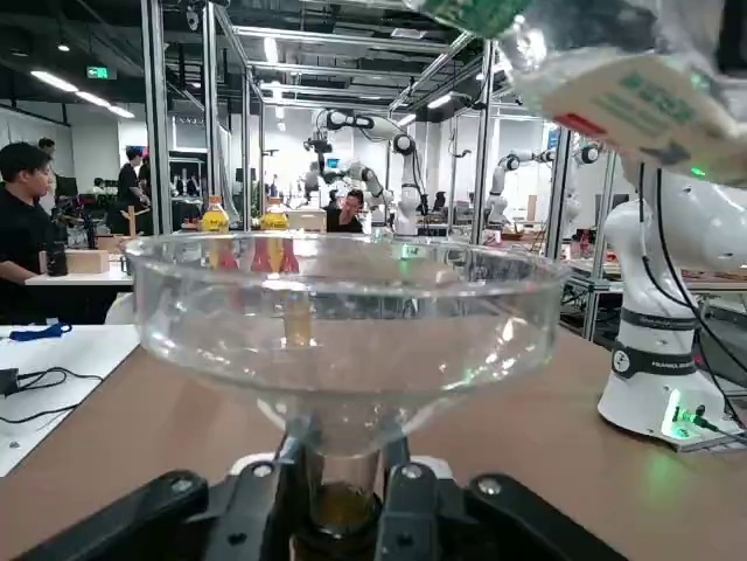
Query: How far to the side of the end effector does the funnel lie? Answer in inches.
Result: Right by 0.2 inches.
